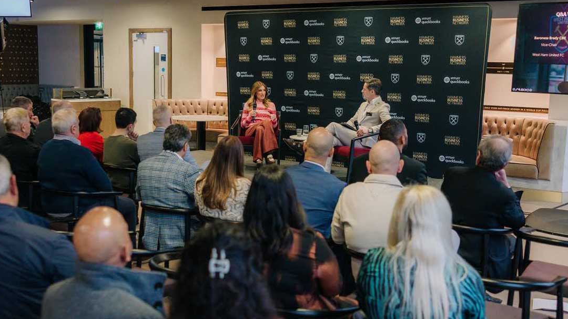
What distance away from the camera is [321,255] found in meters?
2.31

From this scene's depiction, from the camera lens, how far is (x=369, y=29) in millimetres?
9100

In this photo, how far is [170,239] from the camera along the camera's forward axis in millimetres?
3864

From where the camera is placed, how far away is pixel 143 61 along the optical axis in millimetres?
12992

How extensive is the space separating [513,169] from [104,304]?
7169 millimetres

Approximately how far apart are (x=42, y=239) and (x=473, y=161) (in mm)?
6948

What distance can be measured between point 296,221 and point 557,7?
8.69 ft

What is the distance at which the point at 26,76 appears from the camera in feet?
54.8

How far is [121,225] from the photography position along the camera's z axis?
1.80 m

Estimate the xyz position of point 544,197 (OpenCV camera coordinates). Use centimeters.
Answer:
(333, 48, 788)

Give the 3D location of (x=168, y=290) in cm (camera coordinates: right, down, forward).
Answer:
(-56, 63, 293)

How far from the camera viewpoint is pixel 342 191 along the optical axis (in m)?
3.48

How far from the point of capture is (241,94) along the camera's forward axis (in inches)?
410

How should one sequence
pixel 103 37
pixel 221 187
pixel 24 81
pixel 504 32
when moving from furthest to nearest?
pixel 24 81 → pixel 103 37 → pixel 504 32 → pixel 221 187

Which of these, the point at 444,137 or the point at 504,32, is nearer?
the point at 444,137

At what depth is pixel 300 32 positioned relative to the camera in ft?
32.1

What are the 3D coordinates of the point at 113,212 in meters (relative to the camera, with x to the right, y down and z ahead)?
(-0.51, 0.16, 1.82)

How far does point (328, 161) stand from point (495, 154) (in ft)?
14.6

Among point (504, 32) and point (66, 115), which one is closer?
point (66, 115)

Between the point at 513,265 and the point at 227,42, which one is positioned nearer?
the point at 513,265

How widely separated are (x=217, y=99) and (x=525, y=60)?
333 inches

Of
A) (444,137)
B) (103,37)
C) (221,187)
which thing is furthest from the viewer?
(103,37)

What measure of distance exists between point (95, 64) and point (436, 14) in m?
11.1
